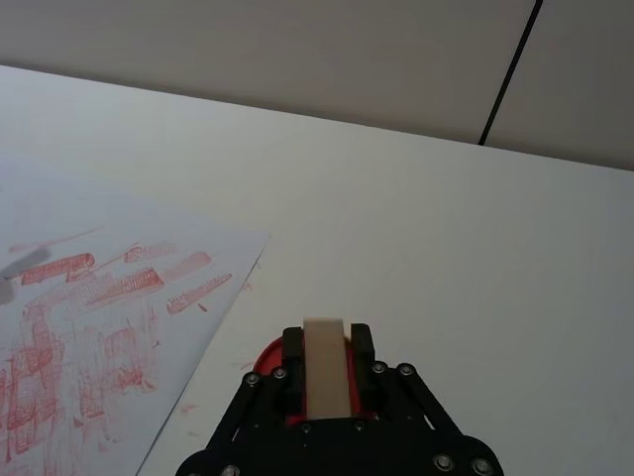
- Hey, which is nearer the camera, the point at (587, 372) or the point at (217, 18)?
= point at (587, 372)
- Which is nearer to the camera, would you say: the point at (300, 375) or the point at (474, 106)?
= point at (300, 375)
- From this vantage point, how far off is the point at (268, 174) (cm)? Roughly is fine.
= 31
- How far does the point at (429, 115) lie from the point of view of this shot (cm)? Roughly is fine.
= 34
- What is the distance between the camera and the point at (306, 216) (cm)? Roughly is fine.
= 29
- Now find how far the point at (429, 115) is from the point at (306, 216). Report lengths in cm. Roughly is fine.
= 15
